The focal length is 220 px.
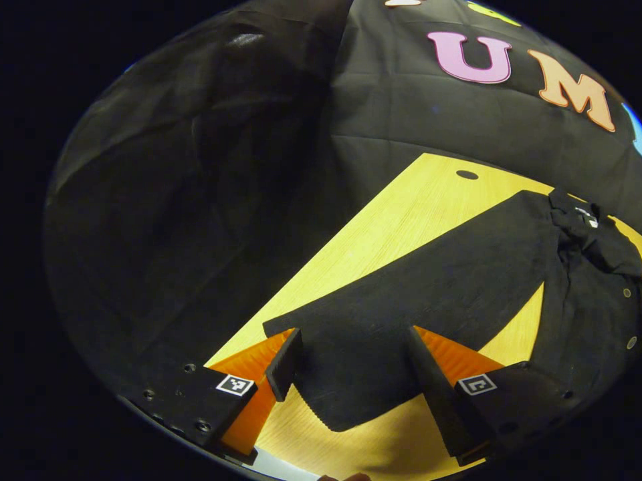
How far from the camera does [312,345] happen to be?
13.6 centimetres

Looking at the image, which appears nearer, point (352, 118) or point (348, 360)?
point (348, 360)

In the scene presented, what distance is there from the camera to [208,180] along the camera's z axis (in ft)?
1.204

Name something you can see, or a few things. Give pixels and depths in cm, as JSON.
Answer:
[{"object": "long sleeve", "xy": [410, 293], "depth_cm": 15.9}]

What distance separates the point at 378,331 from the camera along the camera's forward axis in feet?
0.451

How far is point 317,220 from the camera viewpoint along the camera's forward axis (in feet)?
2.757

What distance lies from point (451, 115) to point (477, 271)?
67.6 cm

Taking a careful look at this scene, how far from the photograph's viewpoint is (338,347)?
0.132m

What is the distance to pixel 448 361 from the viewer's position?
77mm

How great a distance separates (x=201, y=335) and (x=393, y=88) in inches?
41.00

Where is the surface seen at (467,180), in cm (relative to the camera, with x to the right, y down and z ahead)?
(28.5, -14.1, 33.0)

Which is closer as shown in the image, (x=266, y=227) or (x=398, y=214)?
(x=398, y=214)

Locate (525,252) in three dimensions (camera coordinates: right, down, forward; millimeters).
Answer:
(237, 15, 160)

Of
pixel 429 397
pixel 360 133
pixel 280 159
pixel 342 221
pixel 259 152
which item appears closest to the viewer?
pixel 429 397

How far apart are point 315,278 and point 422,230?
0.138 metres

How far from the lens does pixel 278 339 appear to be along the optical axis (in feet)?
0.396

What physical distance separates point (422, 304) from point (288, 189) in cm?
56.0

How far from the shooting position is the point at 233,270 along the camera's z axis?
0.485m
